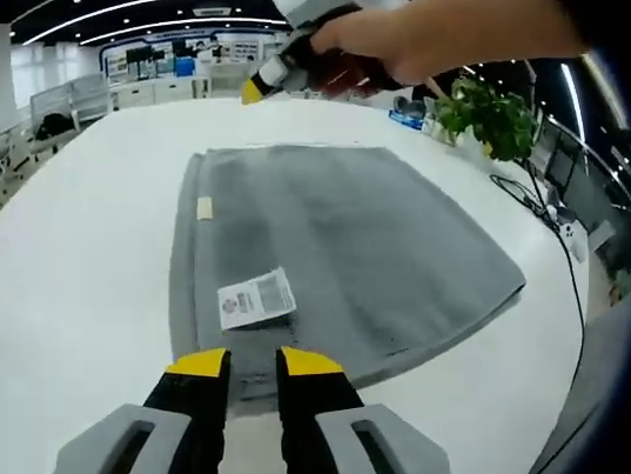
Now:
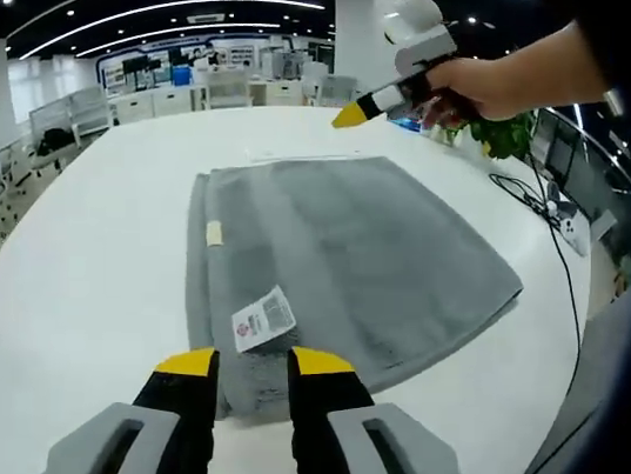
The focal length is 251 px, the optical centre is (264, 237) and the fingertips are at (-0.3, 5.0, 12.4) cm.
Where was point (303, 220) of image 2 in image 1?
[300, 202]
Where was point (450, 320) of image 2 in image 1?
[453, 309]
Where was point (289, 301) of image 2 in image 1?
[290, 285]
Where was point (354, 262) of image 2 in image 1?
[351, 245]
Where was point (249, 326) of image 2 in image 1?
[238, 303]
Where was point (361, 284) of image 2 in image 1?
[359, 266]
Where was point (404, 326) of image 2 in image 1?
[404, 312]
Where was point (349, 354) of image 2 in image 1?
[344, 344]
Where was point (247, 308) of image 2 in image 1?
[237, 285]
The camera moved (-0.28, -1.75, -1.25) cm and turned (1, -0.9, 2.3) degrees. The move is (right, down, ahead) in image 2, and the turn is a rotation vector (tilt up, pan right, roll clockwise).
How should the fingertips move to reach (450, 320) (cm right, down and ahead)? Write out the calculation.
Same point in image 1: (453, 309)
Lens distortion: too large to triangulate
Estimated depth ≈ 17.3 cm
Right of the camera ≈ 17.1 cm
Down from the camera ≈ 7.6 cm
Offset = (right, down, depth) − fingertips = (17.1, 7.6, 17.3) − (-0.3, 5.0, 12.4) = (17.4, 2.6, 4.9) cm
Is that point where the fingertips would close? no
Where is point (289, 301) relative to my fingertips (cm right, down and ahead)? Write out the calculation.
Same point in image 1: (290, 285)
Lens distortion: too large to triangulate
Estimated depth ≈ 20.2 cm
Right of the camera ≈ 2.1 cm
Down from the camera ≈ 5.3 cm
Offset = (right, down, depth) − fingertips = (2.1, 5.3, 20.2) − (-0.3, 5.0, 12.4) = (2.4, 0.3, 7.8) cm
Is that point where the fingertips would close? no
